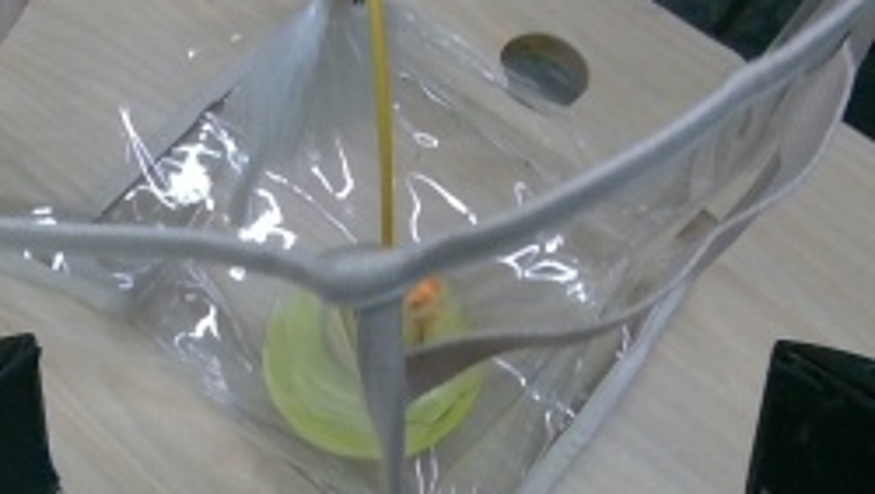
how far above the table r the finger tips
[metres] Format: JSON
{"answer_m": 0.222}

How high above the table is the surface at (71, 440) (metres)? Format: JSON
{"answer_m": 0.000}

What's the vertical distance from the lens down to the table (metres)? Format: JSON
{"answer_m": 0.329}

